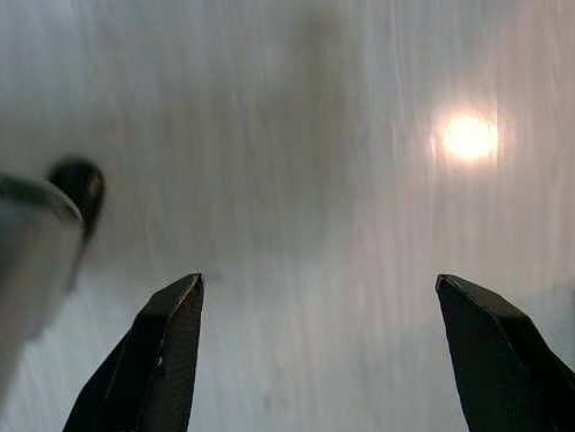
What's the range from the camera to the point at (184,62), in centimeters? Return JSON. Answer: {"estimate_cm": 54.6}
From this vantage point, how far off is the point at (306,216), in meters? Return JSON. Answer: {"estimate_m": 0.598}
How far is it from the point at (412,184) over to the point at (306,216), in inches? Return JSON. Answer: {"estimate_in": 5.9}
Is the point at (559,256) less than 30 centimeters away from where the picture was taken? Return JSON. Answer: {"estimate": false}
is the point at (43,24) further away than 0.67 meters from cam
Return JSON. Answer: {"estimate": false}
